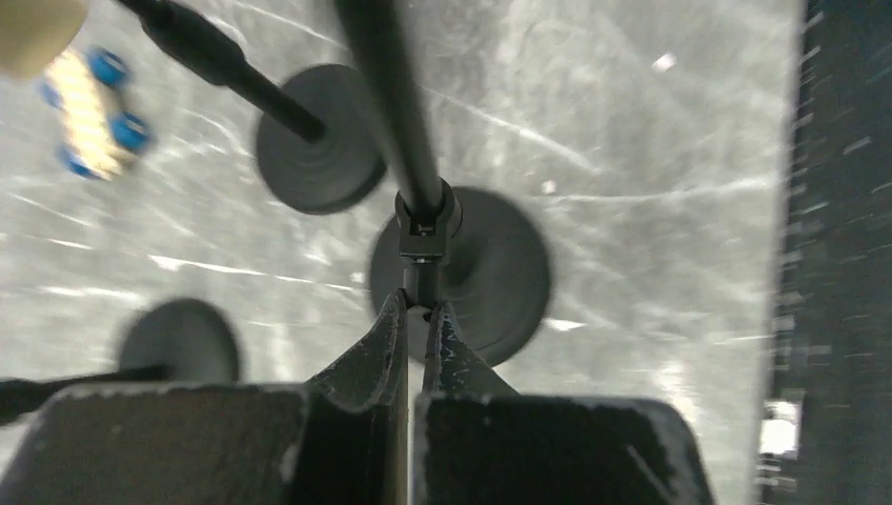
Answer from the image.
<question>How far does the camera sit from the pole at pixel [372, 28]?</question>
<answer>It's about 6.3 centimeters away.</answer>
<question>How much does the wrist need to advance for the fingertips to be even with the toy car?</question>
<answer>The toy car is 21.5 centimeters ahead.</answer>
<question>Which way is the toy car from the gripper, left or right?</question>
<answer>Left, that's it.</answer>
